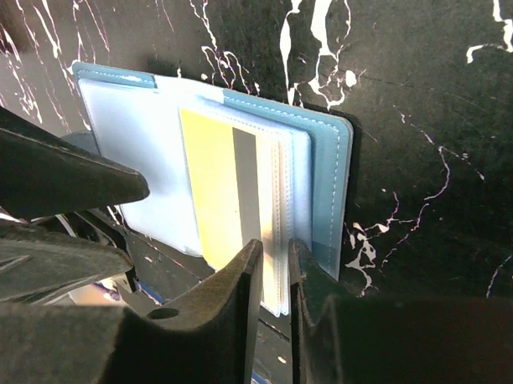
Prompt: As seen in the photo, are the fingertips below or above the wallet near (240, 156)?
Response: Below.

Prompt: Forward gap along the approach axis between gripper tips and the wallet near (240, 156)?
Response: 24 millimetres.

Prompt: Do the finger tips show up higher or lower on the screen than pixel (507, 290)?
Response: Higher.

